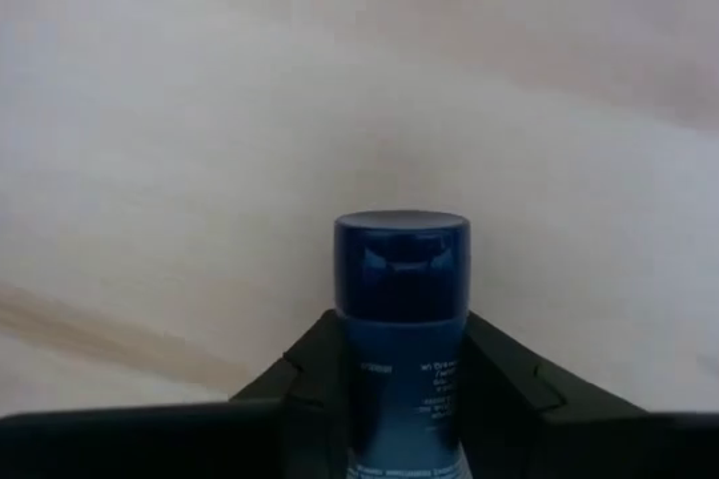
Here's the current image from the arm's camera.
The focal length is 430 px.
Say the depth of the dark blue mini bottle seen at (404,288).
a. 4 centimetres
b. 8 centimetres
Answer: b. 8 centimetres
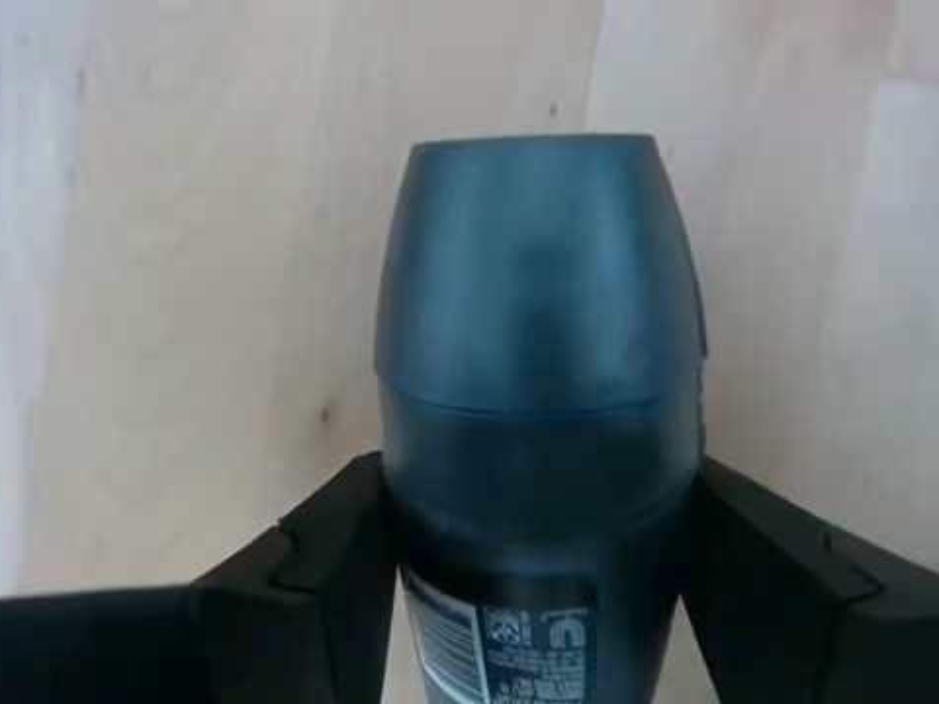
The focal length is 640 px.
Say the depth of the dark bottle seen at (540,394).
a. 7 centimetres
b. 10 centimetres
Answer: a. 7 centimetres
